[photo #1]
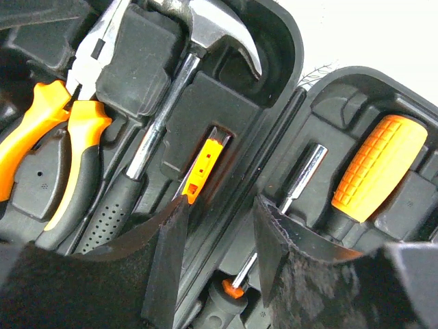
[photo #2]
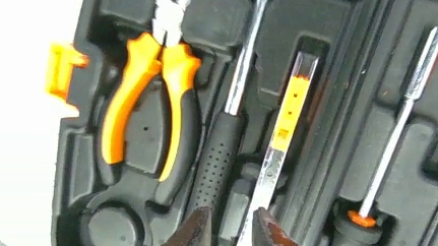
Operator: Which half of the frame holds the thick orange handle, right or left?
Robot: left
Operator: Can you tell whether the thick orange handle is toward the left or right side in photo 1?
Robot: right
